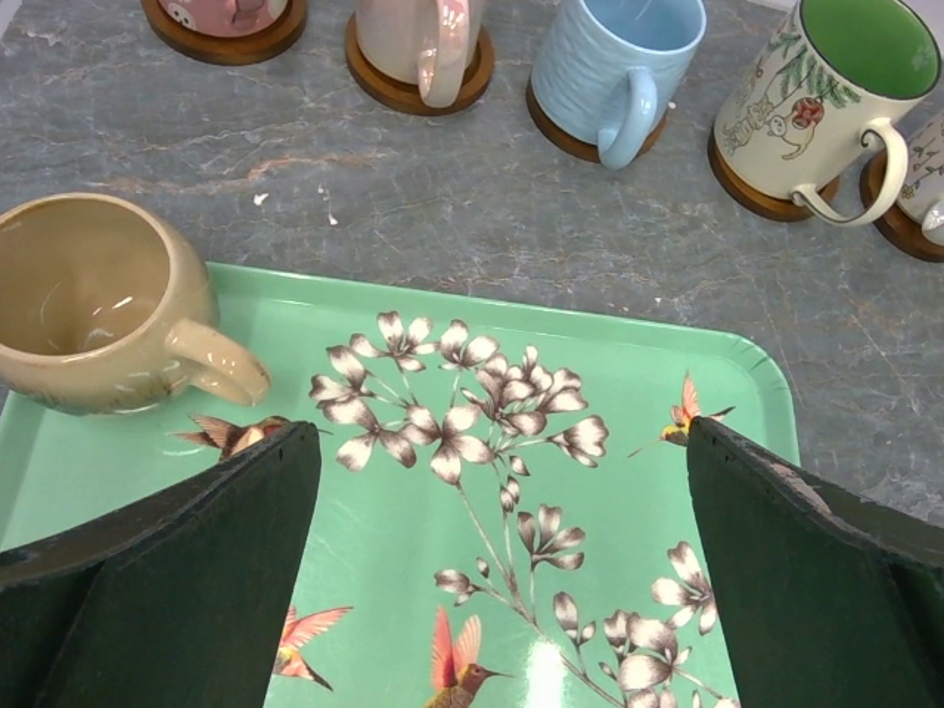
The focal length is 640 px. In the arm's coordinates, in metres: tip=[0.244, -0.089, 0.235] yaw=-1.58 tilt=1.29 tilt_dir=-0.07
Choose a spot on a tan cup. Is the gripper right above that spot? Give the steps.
Tan cup: at (83, 288)
Spot straight below the gripper: (418, 543)
Offset right in the image ≈ -0.184 m
Offset up in the image ≈ 0.122 m
Image right, in the arm's axes = (cos(yaw), sin(yaw)) = (cos(-1.58), sin(-1.58)) = (-0.009, -1.000)
Image up, in the arm's axes = (-sin(yaw), cos(yaw)) = (1.000, -0.009)
Move = offset right × image right + offset up × image up = -0.184 × (-0.009, -1.000) + 0.122 × (1.000, -0.009) = (0.124, 0.183) m
Target = tip + move = (0.244, -0.089) + (0.124, 0.183) = (0.368, 0.094) m
Distance to move = √(0.124² + 0.183²) = 0.221 m
Lined up (within 0.02 m)? 0.221 ≥ 0.02, so no
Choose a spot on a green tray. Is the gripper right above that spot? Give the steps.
Green tray: at (396, 545)
Spot straight below the gripper: (418, 543)
Offset right in the image ≈ -0.012 m
Offset up in the image ≈ -0.001 m
Image right, in the arm's axes = (cos(yaw), sin(yaw)) = (cos(-1.58), sin(-1.58)) = (-0.009, -1.000)
Image up, in the arm's axes = (-sin(yaw), cos(yaw)) = (1.000, -0.009)
Move = offset right × image right + offset up × image up = -0.012 × (-0.009, -1.000) + (-0.001) × (1.000, -0.009) = (-0.001, 0.012) m
Target = tip + move = (0.244, -0.089) + (-0.001, 0.012) = (0.243, -0.077) m
Distance to move = √((-0.001)² + 0.012²) = 0.012 m
Lined up (within 0.02 m)? 0.012 < 0.02, so yes
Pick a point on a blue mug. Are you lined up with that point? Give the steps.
Blue mug: at (617, 50)
Spot straight below the gripper: (418, 543)
Offset right in the image ≈ 0.098 m
Offset up in the image ≈ 0.282 m
Image right, in the arm's axes = (cos(yaw), sin(yaw)) = (cos(-1.58), sin(-1.58)) = (-0.009, -1.000)
Image up, in the arm's axes = (-sin(yaw), cos(yaw)) = (1.000, -0.009)
Move = offset right × image right + offset up × image up = 0.098 × (-0.009, -1.000) + 0.282 × (1.000, -0.009) = (0.281, -0.101) m
Target = tip + move = (0.244, -0.089) + (0.281, -0.101) = (0.525, -0.190) m
Distance to move = √(0.281² + (-0.101)²) = 0.299 m
Lined up (within 0.02 m)? 0.299 ≥ 0.02, so no
